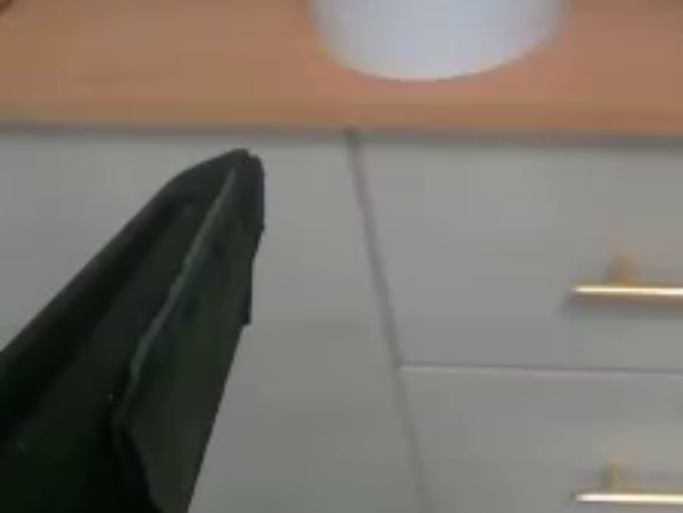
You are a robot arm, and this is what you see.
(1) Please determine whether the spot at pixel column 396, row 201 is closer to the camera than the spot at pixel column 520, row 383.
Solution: Yes.
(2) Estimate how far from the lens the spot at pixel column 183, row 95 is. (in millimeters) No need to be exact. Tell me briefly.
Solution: Looks like 523mm.
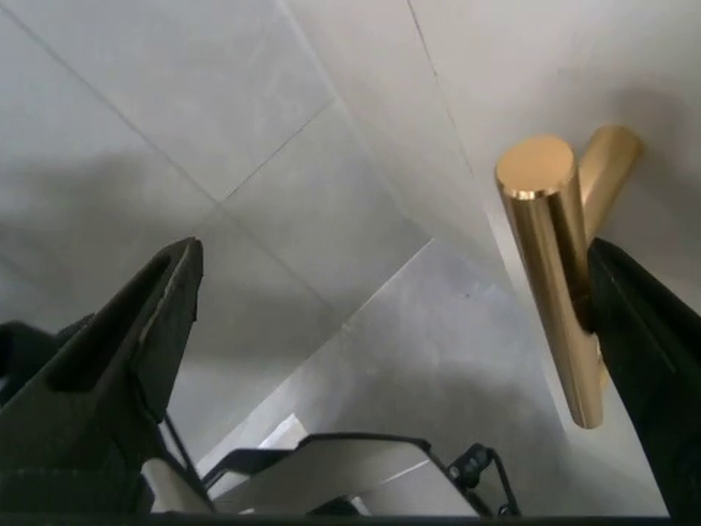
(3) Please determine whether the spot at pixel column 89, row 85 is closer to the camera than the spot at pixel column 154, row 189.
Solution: Yes.
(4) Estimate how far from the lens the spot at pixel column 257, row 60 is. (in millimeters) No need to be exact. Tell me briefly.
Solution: Looks like 528mm.
